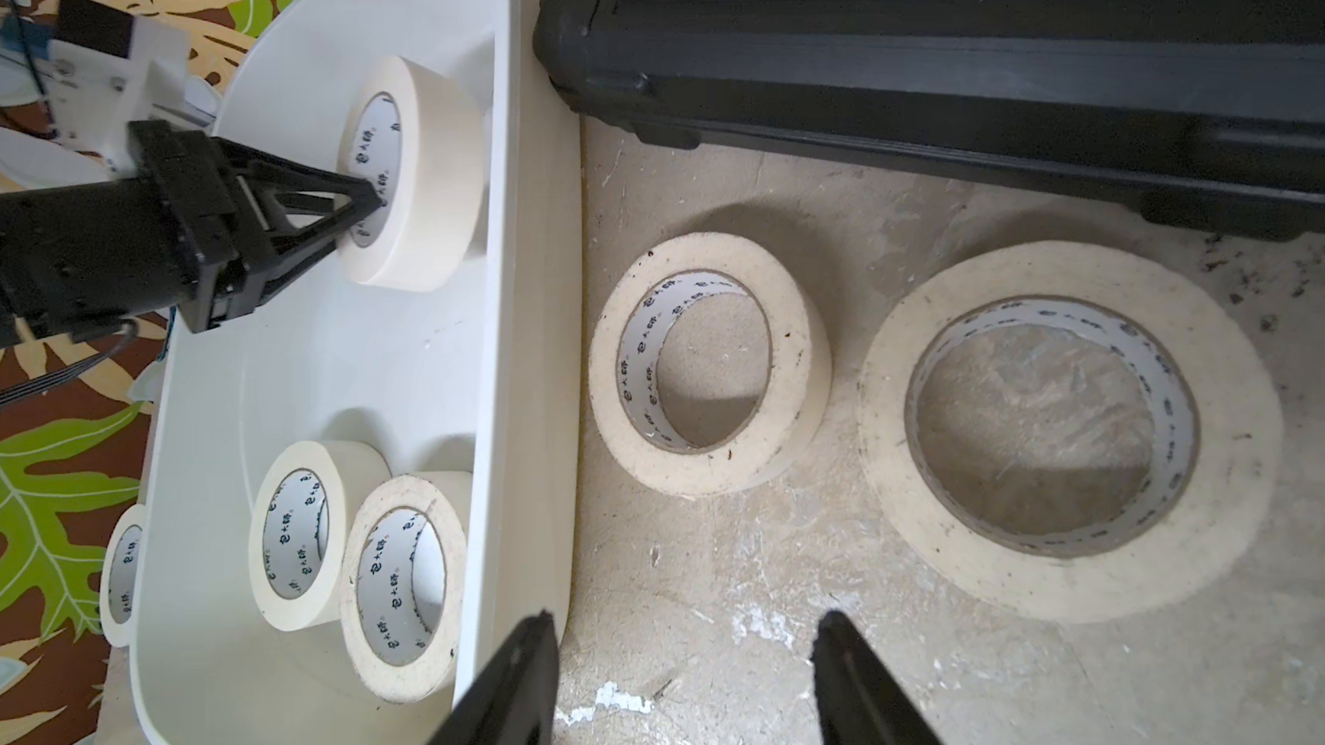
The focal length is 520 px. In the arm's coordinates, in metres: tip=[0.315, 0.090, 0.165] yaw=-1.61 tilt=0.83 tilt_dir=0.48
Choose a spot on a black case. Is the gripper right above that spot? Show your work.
Black case: at (1159, 47)
Going straight down, the gripper lands at: (851, 550)
Gap right in the image ≈ 0.106 m
Gap up in the image ≈ 0.135 m
Image right, in the arm's axes = (cos(yaw), sin(yaw)) = (cos(-1.61), sin(-1.61)) = (-0.039, -0.999)
Image up, in the arm's axes = (-sin(yaw), cos(yaw)) = (0.999, -0.039)
Move = gap right × image right + gap up × image up = 0.106 × (-0.039, -0.999) + 0.135 × (0.999, -0.039) = (0.131, -0.111) m
Target = tip + move = (0.315, 0.090) + (0.131, -0.111) = (0.446, -0.021) m
Length of the move = √(0.131² + (-0.111)²) = 0.172 m
Lined up (within 0.02 m)? 0.172 ≥ 0.02, so no
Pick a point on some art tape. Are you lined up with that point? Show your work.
Art tape: at (414, 128)
Going straight down, the gripper lands at: (851, 550)
Gap right in the image ≈ -0.187 m
Gap up in the image ≈ 0.191 m
Image right, in the arm's axes = (cos(yaw), sin(yaw)) = (cos(-1.61), sin(-1.61)) = (-0.039, -0.999)
Image up, in the arm's axes = (-sin(yaw), cos(yaw)) = (0.999, -0.039)
Move = gap right × image right + gap up × image up = -0.187 × (-0.039, -0.999) + 0.191 × (0.999, -0.039) = (0.198, 0.179) m
Target = tip + move = (0.315, 0.090) + (0.198, 0.179) = (0.513, 0.269) m
Length of the move = √(0.198² + 0.179²) = 0.267 m
Lined up (within 0.02 m)? 0.267 ≥ 0.02, so no
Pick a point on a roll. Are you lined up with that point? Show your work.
Roll: at (699, 267)
Going straight down, the gripper lands at: (851, 550)
Gap right in the image ≈ -0.054 m
Gap up in the image ≈ 0.118 m
Image right, in the arm's axes = (cos(yaw), sin(yaw)) = (cos(-1.61), sin(-1.61)) = (-0.039, -0.999)
Image up, in the arm's axes = (-sin(yaw), cos(yaw)) = (0.999, -0.039)
Move = gap right × image right + gap up × image up = -0.054 × (-0.039, -0.999) + 0.118 × (0.999, -0.039) = (0.120, 0.049) m
Target = tip + move = (0.315, 0.090) + (0.120, 0.049) = (0.435, 0.139) m
Length of the move = √(0.120² + 0.049²) = 0.130 m
Lined up (within 0.02 m)? 0.130 ≥ 0.02, so no
